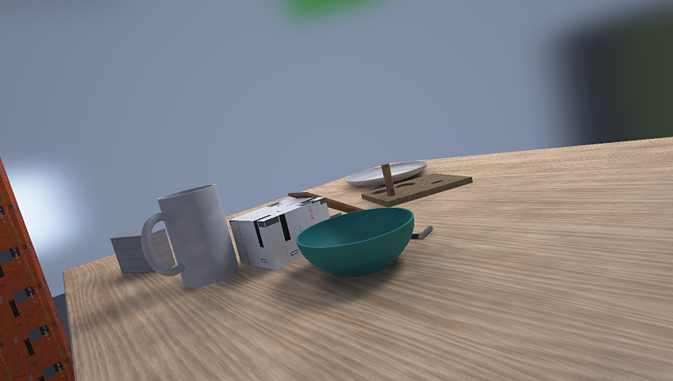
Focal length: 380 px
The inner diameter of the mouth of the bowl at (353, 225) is 12.1 centimeters.
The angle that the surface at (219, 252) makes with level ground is 90 degrees.
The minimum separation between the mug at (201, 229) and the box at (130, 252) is 8.7 centimeters.
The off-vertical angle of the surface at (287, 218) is 0 degrees.
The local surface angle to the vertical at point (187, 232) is 0 degrees.
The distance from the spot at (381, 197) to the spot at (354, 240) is 23.5 centimeters.
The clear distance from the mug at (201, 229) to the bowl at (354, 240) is 10.9 centimeters.
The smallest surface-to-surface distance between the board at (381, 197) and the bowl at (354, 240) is 17.6 centimeters.
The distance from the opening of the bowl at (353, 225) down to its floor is 3.6 centimeters.
